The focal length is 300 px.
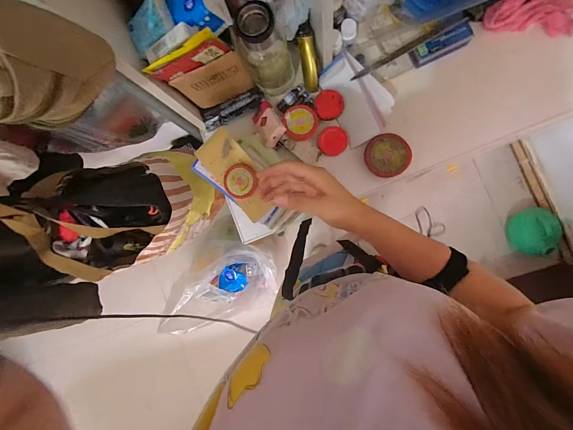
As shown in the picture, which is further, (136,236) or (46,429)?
(136,236)

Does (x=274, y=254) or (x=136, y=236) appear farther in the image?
(x=274, y=254)

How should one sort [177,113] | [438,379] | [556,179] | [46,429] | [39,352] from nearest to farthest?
[438,379]
[46,429]
[177,113]
[39,352]
[556,179]

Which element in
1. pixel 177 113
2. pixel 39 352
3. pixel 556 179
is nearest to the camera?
pixel 177 113

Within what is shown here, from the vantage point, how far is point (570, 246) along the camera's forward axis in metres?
1.148

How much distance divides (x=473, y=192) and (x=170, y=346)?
52.88 inches

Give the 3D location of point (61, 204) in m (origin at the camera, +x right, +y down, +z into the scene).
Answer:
(-0.390, -0.017, 0.521)

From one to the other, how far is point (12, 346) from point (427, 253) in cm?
86.2

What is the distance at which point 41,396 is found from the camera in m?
0.277

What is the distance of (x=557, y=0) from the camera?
563 mm

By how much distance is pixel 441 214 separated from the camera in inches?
49.40

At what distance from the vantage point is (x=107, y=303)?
1313 millimetres

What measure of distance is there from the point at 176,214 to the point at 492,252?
1.298m

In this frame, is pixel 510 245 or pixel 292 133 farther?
pixel 510 245

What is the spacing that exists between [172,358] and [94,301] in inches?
16.09

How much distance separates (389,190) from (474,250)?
1.404 ft

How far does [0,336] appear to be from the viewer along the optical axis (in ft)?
2.054

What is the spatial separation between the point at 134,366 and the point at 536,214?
1.520m

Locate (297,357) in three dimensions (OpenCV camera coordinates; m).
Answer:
(0.008, 0.105, 0.222)

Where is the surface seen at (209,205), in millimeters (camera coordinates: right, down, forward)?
(-195, -24, 760)

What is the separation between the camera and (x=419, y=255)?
36.2 centimetres

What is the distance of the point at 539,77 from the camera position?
1.992ft

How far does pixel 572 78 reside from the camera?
57.6 cm
